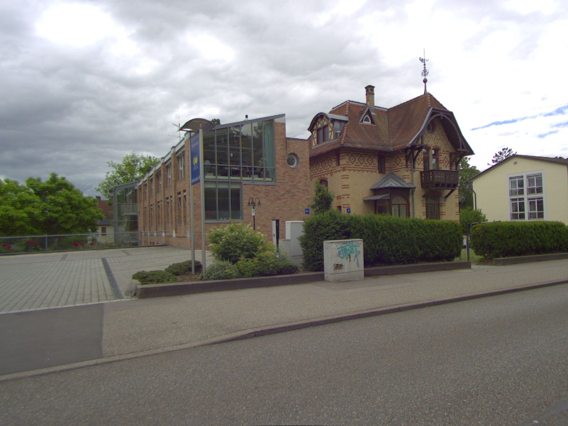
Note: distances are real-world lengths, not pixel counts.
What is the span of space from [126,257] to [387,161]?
1845cm

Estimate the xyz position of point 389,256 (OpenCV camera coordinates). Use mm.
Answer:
(3372, 1343, 11086)

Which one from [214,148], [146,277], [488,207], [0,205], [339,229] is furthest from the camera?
[488,207]

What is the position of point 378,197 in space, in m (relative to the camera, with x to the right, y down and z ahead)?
(6.24, -0.97, 22.75)

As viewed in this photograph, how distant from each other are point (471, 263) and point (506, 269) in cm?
246

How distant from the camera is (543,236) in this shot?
52.1 feet

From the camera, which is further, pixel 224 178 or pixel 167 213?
pixel 167 213

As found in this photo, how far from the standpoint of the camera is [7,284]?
883cm

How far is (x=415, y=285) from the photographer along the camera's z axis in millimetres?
8629

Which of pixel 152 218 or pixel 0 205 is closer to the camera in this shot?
pixel 152 218

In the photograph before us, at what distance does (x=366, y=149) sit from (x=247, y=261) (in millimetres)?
17762

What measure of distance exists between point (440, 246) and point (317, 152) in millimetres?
13485

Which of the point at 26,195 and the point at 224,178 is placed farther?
the point at 26,195

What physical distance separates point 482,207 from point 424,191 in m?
30.7

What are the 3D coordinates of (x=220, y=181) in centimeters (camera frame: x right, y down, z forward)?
(-350, -168, 1940)

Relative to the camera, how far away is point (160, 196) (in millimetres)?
25036

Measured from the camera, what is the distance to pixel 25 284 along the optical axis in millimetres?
8782

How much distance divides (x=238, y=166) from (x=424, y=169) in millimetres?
13291

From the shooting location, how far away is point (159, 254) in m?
15.3

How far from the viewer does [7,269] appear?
38.0 feet

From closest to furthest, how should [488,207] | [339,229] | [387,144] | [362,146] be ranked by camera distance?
[339,229] → [362,146] → [387,144] → [488,207]

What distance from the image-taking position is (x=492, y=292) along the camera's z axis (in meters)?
8.06

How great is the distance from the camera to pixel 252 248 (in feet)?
31.7
